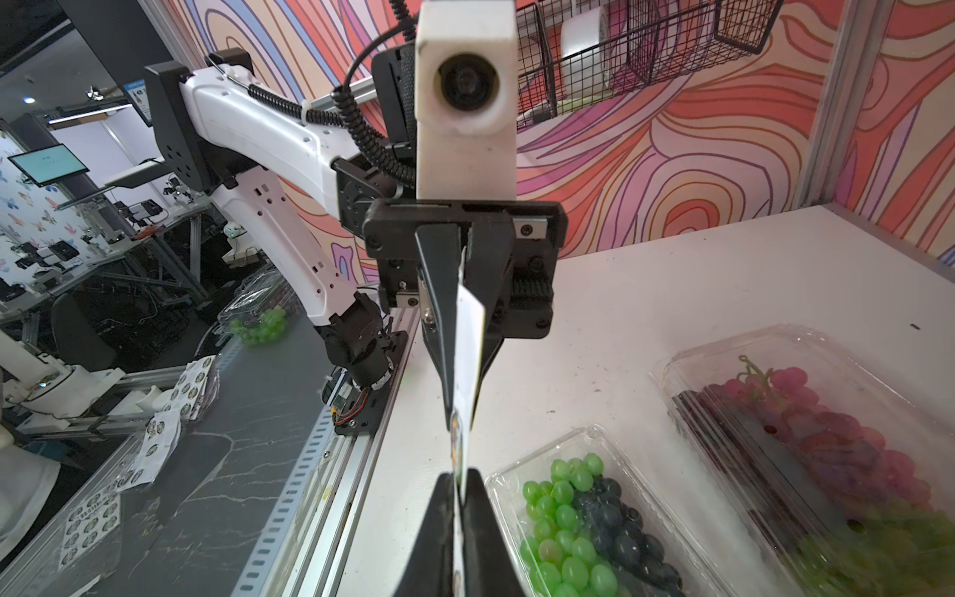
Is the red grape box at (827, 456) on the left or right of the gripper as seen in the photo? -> right
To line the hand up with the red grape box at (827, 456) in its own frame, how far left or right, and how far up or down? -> 28.6 cm right, 13.3 cm down
